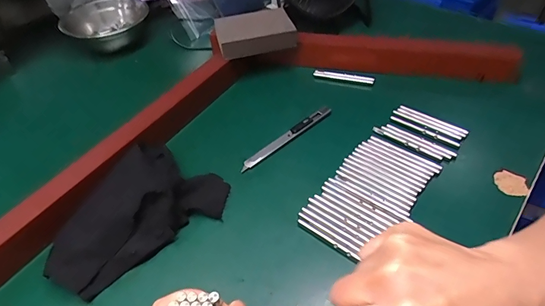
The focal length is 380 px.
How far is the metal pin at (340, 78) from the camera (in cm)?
49.7
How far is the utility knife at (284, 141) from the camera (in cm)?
42.7
